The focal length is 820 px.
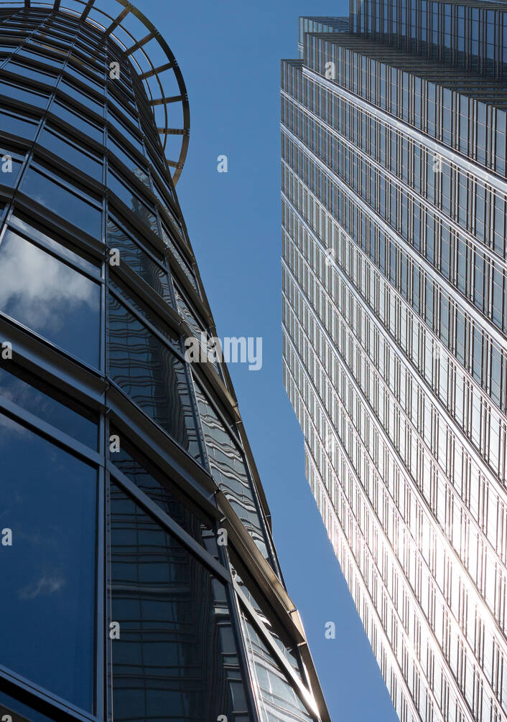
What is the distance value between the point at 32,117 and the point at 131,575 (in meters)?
10.5

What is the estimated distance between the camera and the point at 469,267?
60174mm

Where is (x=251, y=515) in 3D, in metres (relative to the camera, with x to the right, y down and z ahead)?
(-0.02, 1.77, 9.36)

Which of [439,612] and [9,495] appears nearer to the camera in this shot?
[9,495]

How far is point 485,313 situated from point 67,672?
5661cm

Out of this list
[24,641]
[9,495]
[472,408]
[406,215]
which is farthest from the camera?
[406,215]

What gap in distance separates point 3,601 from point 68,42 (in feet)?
72.3

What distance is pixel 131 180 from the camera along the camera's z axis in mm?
14921

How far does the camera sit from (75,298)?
27.9 ft

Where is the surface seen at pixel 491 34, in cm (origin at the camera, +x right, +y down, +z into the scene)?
(1904, -2618, 6728)

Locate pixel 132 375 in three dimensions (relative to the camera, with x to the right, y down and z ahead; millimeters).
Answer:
(-1202, 147, 8109)

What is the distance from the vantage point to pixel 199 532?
6.78 m

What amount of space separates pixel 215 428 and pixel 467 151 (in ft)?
176

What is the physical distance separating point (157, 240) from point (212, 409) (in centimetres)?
390

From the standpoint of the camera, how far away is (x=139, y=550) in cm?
576

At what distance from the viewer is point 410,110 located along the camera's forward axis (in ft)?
229

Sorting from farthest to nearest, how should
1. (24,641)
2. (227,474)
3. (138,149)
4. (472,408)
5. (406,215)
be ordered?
(406,215) > (472,408) > (138,149) > (227,474) > (24,641)

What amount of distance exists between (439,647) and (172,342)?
227 feet

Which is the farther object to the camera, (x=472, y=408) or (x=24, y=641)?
(x=472, y=408)

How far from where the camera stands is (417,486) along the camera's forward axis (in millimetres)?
73978

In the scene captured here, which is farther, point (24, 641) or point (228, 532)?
point (228, 532)

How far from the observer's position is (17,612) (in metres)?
4.49

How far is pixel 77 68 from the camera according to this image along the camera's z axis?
20464mm
